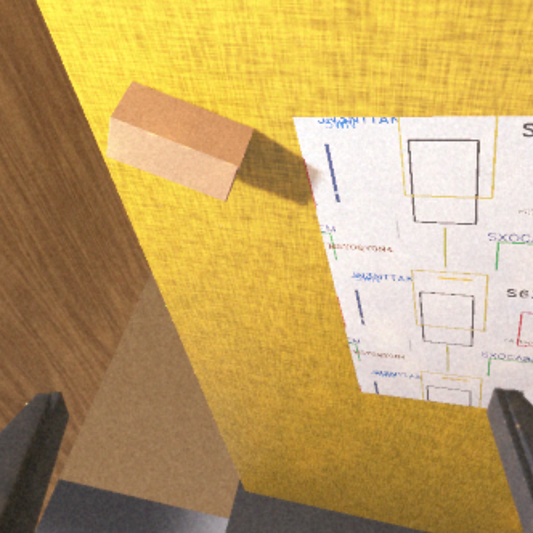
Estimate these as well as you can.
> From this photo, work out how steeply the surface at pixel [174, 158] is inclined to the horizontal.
Approx. 0°
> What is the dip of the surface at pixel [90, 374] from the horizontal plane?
Approx. 90°
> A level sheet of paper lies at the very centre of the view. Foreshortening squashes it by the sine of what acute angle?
Approx. 33°
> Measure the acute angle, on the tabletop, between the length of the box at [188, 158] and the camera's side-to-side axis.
Approx. 16°
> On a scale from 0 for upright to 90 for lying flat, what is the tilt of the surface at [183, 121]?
Approx. 0°
